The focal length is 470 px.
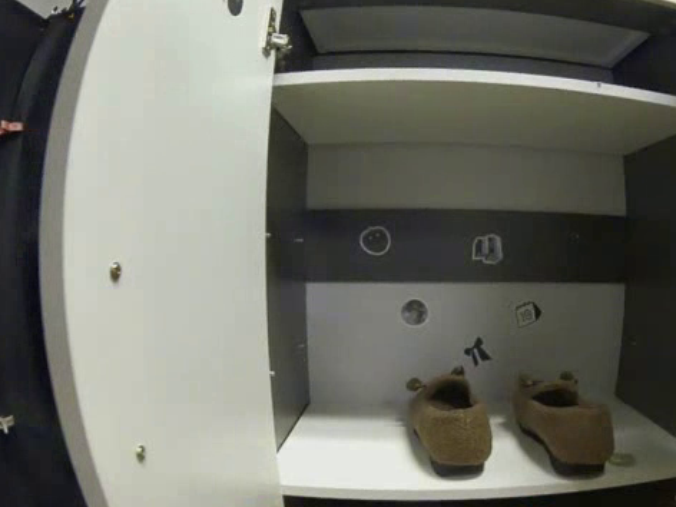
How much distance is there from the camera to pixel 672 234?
0.476 meters

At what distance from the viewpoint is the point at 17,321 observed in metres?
0.800

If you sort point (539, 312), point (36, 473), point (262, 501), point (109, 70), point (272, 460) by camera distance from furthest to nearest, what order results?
point (36, 473)
point (539, 312)
point (272, 460)
point (262, 501)
point (109, 70)

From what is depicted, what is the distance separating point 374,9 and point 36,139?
2.660ft

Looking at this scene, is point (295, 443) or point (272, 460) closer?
point (272, 460)

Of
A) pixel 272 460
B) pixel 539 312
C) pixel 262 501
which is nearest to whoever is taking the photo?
pixel 262 501

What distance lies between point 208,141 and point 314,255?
0.413m

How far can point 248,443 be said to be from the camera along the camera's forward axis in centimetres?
33.9

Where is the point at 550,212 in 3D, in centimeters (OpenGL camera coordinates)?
(32.3, 7.9, -65.0)

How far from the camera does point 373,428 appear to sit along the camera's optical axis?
56.1cm

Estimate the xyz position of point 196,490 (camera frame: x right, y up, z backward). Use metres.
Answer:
(-0.093, -0.162, -0.240)

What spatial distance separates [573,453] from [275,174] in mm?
462

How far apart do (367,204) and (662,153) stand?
1.431 ft

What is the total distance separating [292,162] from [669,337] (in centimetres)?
55.8

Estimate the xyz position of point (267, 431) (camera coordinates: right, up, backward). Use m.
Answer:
(-0.069, -0.184, -0.390)

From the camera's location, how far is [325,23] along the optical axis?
1.895 ft

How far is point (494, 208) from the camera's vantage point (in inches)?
26.02

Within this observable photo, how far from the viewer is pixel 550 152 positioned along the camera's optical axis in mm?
653

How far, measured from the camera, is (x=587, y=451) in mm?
353

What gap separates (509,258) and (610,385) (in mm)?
300

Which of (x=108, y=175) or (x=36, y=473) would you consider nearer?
(x=108, y=175)

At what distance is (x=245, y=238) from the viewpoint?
36.7 centimetres

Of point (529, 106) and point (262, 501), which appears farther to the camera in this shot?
point (529, 106)
